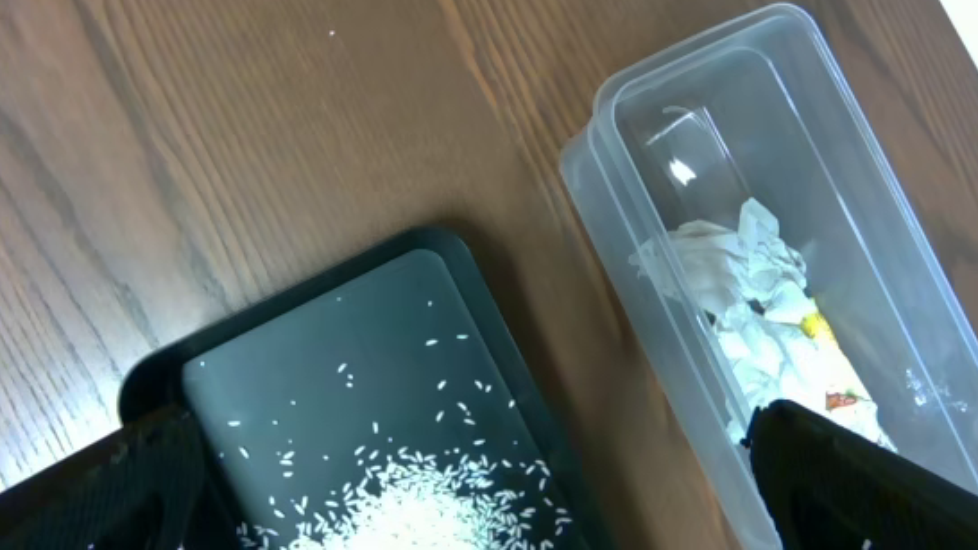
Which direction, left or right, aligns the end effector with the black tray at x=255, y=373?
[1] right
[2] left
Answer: 2
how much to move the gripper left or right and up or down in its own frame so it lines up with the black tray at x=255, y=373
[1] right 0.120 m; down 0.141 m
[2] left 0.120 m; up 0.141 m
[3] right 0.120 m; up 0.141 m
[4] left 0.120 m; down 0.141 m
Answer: 4
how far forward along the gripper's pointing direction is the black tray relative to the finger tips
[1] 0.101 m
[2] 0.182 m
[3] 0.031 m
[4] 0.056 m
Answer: 2
